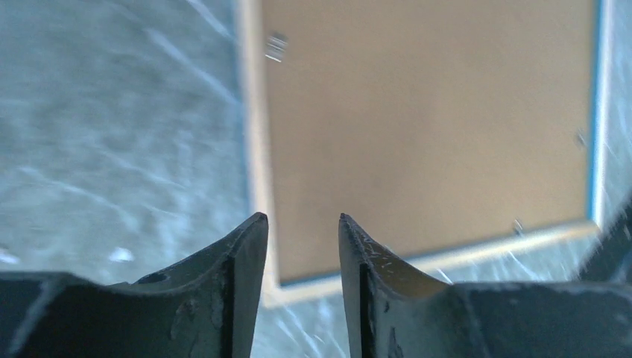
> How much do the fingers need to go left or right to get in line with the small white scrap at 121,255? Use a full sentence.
For the fingers to line up with the small white scrap at 121,255, the hand should shift 14.3 centimetres left.
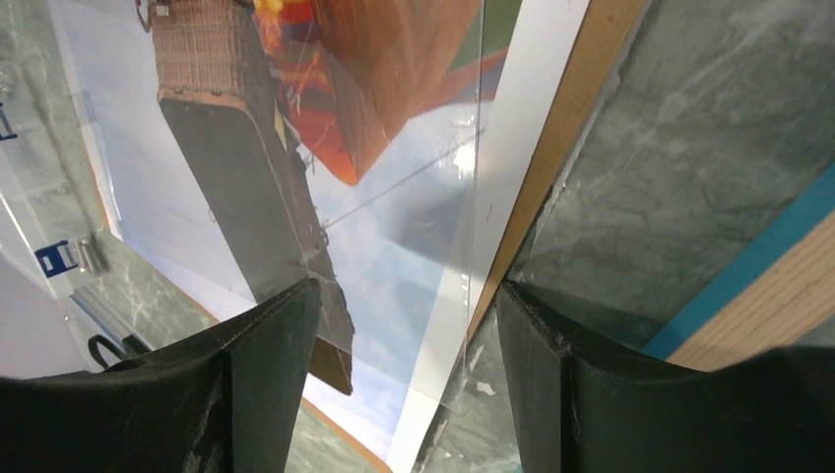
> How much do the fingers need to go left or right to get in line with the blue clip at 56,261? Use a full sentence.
For the fingers to line up with the blue clip at 56,261, the hand should shift 31.5 centimetres left.
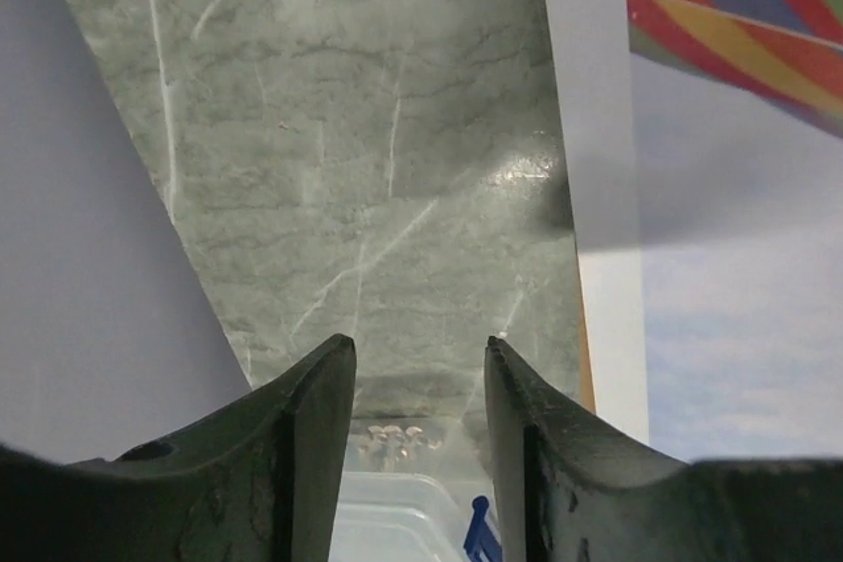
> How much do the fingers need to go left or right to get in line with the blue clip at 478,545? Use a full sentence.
For the fingers to line up with the blue clip at 478,545, the hand should shift 2.0 centimetres right.
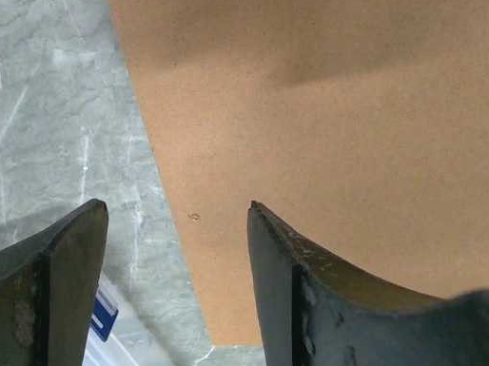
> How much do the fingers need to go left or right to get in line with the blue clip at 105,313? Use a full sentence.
For the fingers to line up with the blue clip at 105,313, the hand should shift 4.6 centimetres left.
